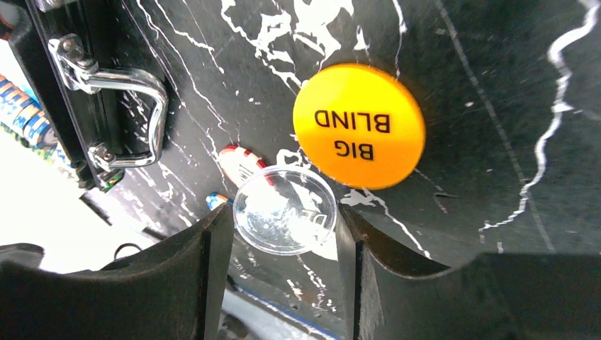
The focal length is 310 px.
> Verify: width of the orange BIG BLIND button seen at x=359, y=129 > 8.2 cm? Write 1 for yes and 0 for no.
0
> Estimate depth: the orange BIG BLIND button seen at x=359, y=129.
It's 11 cm away.
